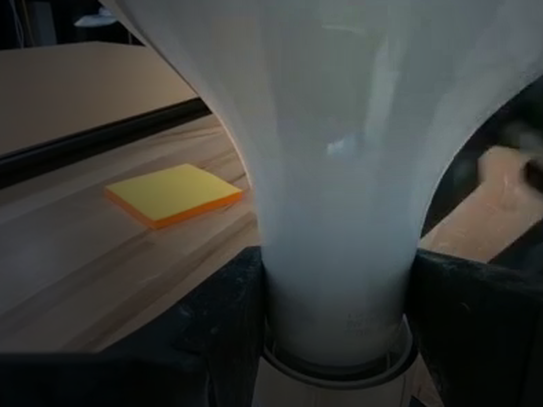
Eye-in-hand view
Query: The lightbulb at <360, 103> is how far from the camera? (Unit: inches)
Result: 2.5 inches
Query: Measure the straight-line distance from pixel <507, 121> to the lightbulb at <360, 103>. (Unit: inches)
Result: 5.6 inches
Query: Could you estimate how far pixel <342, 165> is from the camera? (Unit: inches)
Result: 2.8 inches
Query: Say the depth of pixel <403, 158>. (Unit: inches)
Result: 2.8 inches
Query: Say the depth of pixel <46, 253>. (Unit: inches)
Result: 10.7 inches
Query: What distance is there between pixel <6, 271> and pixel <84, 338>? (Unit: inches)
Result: 3.1 inches
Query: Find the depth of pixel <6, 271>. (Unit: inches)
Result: 10.0 inches
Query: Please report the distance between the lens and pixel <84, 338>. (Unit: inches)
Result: 8.2 inches
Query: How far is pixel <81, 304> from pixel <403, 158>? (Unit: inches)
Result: 8.2 inches
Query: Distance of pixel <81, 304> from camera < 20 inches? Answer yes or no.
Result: yes
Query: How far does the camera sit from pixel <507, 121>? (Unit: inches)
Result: 6.9 inches
